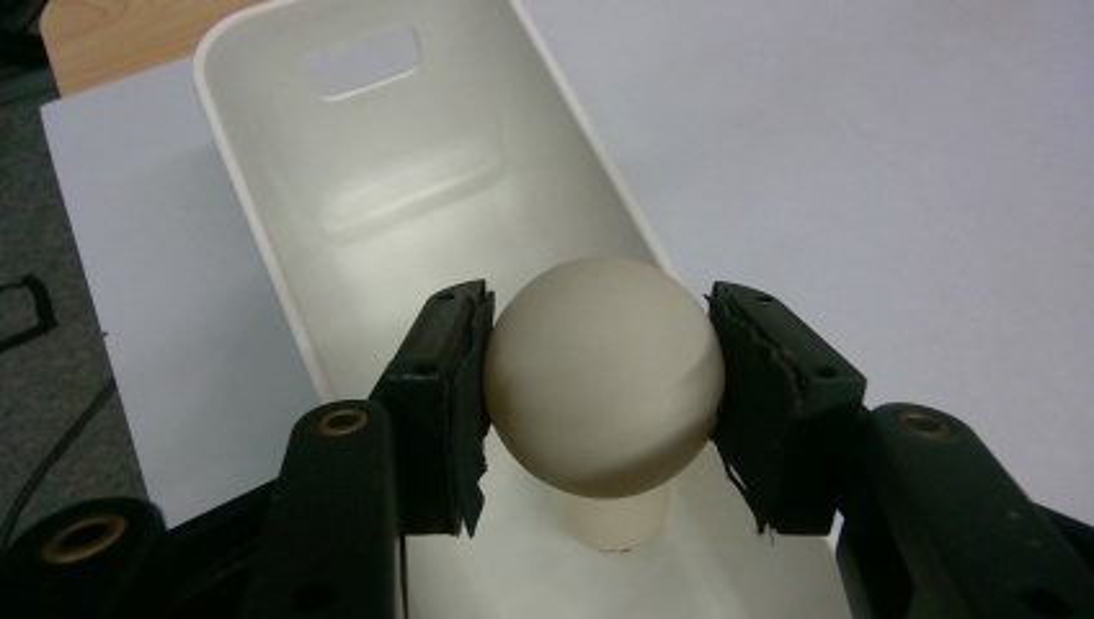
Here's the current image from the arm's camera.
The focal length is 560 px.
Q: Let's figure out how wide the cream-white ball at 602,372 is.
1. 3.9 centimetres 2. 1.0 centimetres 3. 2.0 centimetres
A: 1
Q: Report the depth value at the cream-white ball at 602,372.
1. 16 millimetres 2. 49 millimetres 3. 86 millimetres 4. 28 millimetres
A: 3
